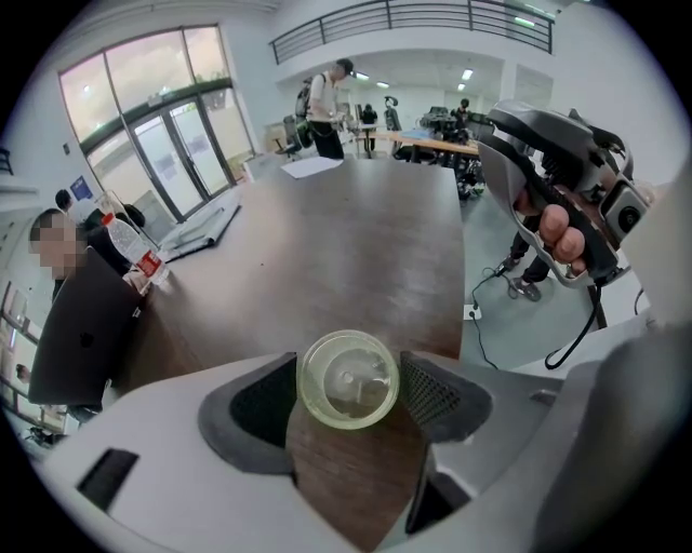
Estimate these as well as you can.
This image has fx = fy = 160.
Quick check: how far is the bench at (324, 237) from point (402, 310)? Reply in plain English.
Straight line: 7.6 in.
How far into the scene is the bench at (324, 237), counting from the camera? Reply in plain English.
It's 11.9 in away.
Measure how far point (280, 150) and point (368, 191) are from each other. Reply in plain English.
Approximately 148.9 in.
So which is further, point (316, 257) or point (387, 187)? Reply in plain English.
Point (387, 187) is the more distant one.
How far away does point (213, 335) sit from the point where this was shot? Reply in plain English.
The depth is 7.7 in.
Estimate how far point (387, 187) lies from point (477, 275) in the physical scene. Reply in plain English.
About 50.8 in.
What's the distance to point (368, 191) from the camera position? Reply in plain English.
Looks like 16.0 in.
Where along the depth axis is point (280, 150), counting from the camera? Reply in plain English.
Estimated at 113.0 in.
